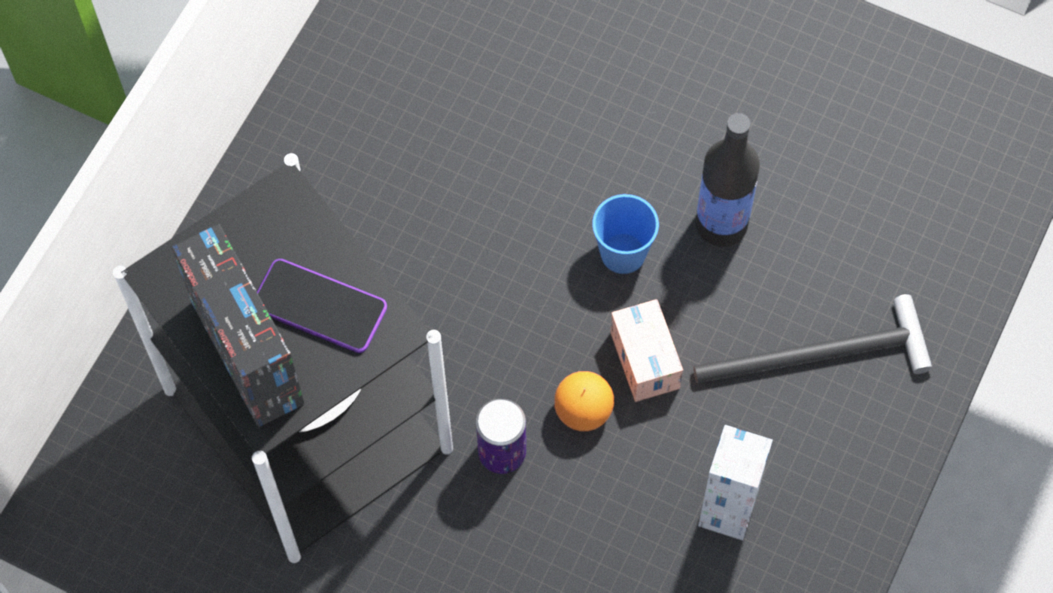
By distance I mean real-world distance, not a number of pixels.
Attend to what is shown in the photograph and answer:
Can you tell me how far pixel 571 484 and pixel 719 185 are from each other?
45.5cm

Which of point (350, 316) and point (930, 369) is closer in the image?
point (350, 316)

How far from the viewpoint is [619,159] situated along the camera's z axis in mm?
3183

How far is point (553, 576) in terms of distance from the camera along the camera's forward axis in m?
2.928

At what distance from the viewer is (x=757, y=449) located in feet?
9.080

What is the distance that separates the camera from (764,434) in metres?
3.009

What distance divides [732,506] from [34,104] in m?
1.953

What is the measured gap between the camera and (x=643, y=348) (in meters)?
2.986

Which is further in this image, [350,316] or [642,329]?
[642,329]

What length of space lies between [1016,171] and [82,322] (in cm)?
135.1

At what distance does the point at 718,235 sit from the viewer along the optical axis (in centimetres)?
309.2

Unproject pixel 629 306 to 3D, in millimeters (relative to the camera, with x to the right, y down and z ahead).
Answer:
(147, 14, 3088)

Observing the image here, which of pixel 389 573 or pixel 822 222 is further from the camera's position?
pixel 822 222

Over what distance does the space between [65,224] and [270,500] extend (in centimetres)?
44.1

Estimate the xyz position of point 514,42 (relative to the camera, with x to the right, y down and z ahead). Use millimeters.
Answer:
(-19, -381, 3265)

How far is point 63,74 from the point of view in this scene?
407.4 cm

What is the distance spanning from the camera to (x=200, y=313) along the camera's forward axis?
2596 millimetres
